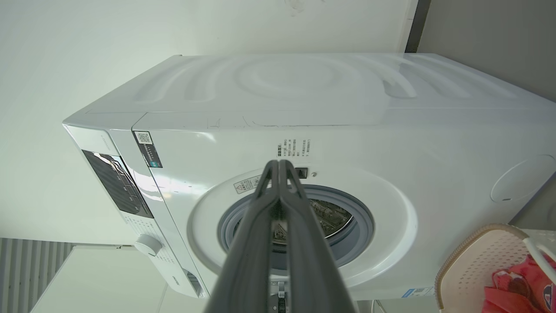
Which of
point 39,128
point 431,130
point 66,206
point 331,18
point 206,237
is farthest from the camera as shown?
point 66,206

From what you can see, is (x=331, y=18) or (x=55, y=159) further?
(x=55, y=159)

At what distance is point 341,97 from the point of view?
367 mm

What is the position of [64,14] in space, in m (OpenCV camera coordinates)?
(-0.731, -0.479, 0.698)

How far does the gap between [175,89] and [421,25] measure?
837mm

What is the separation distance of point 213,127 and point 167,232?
28.3 cm

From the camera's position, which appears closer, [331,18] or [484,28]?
[484,28]

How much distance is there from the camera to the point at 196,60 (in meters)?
0.647

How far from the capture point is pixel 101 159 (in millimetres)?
332

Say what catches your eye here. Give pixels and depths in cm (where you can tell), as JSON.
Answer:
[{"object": "basket", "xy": [474, 248], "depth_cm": 40.1}, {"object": "clothes", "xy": [519, 287]}]

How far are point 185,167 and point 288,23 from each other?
0.652m

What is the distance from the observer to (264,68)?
53.0cm

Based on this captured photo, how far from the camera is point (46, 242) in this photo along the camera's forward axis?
138.2 cm

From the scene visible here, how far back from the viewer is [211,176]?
1.107 ft

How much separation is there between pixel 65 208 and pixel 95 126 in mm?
1446

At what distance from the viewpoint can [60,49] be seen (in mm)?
761

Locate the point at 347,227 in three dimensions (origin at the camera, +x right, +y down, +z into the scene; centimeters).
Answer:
(19.4, 19.9, 56.8)

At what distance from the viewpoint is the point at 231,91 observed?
39.5 centimetres
